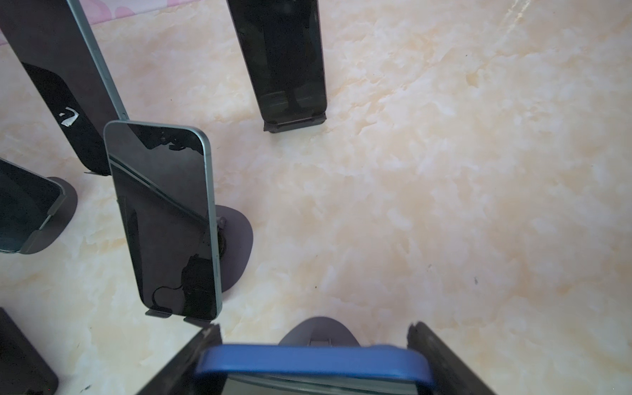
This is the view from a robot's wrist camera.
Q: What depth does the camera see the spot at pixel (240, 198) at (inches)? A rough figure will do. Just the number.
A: 10
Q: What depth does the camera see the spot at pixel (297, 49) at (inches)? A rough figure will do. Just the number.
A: 8
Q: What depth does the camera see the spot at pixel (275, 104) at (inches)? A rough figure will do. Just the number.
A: 10
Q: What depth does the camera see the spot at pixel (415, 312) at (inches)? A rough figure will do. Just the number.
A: 8
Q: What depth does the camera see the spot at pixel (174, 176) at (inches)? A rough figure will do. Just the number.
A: 6
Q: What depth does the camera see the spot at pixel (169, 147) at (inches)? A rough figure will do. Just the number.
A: 6
